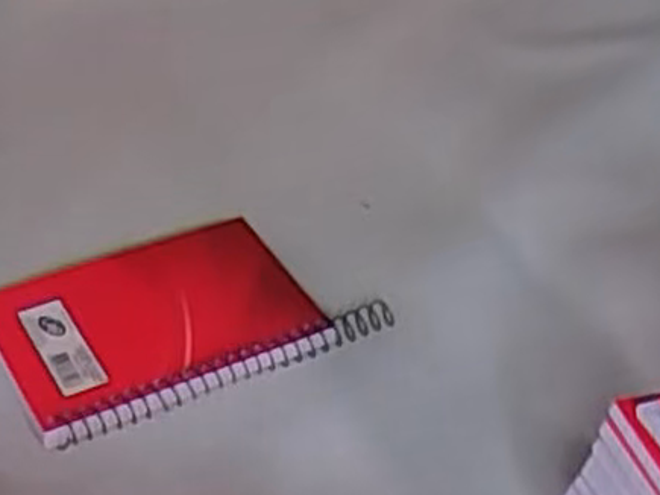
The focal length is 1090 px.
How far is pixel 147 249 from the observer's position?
0.486 metres

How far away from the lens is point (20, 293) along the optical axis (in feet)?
1.486

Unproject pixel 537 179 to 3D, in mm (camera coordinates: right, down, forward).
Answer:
(100, -32, 565)

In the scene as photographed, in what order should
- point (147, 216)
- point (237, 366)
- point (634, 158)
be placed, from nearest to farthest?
point (237, 366), point (147, 216), point (634, 158)

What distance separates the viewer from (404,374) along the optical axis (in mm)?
459

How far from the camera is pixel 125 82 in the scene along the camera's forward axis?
0.634 meters

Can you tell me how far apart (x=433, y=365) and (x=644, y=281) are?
122 mm

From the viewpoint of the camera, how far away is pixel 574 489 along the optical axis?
36.5 cm

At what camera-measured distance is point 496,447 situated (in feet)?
1.429

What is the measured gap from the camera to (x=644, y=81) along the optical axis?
0.637 metres

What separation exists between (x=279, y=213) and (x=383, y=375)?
0.101 m

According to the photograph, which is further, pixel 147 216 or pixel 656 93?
pixel 656 93

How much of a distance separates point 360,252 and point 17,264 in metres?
0.165

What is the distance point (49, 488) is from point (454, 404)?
0.167 m

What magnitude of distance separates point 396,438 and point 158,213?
0.153 meters

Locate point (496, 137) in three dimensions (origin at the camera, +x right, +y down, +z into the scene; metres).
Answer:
(0.085, -0.056, 0.597)

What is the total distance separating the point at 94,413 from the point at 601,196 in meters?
0.285

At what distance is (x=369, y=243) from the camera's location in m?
0.536

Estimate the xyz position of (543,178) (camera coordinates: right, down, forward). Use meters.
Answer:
(0.104, -0.033, 0.567)

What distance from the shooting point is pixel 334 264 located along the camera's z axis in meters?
0.527

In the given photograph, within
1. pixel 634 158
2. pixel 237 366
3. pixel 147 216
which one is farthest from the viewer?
pixel 634 158

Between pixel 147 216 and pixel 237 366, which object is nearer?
pixel 237 366
